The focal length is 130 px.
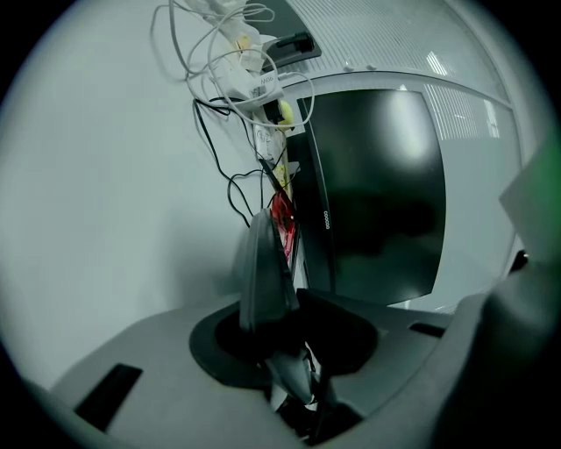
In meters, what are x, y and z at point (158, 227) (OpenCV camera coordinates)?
(-0.091, 0.002, 0.078)

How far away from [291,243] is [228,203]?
0.22m

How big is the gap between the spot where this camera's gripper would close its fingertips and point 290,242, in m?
0.22

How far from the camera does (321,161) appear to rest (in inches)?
10.95

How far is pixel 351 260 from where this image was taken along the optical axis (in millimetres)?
311

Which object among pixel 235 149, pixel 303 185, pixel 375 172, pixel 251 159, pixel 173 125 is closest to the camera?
pixel 173 125

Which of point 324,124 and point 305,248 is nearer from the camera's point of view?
point 324,124

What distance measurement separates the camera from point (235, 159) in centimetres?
17.9

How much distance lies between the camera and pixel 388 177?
9.70 inches

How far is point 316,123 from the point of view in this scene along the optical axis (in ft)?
0.85

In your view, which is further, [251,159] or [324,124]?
[324,124]

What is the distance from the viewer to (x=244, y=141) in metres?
0.20

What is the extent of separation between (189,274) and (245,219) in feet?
0.35

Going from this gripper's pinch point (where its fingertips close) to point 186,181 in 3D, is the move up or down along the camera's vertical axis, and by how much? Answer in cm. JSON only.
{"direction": "up", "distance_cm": 9.2}

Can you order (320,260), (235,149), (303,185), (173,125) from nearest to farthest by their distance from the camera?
1. (173,125)
2. (235,149)
3. (303,185)
4. (320,260)

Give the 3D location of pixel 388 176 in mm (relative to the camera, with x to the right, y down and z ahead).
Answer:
(251, -110, 246)

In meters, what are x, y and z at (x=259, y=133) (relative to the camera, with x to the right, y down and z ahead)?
(-0.041, -0.184, 0.236)

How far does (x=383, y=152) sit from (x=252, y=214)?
319 millimetres

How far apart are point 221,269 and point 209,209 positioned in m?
0.07

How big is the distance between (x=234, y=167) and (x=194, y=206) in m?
0.09

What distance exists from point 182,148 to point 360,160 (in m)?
0.32

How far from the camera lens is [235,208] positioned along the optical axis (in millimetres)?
166

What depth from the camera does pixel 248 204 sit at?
20.0cm

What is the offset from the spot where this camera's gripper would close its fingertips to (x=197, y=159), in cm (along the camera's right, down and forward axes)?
(-9.3, -12.1, 0.6)

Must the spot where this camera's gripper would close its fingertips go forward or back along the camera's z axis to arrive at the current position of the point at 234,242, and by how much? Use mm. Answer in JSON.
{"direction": "forward", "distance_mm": 50}

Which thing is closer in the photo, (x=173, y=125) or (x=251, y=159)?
(x=173, y=125)

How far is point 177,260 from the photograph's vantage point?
0.09 m
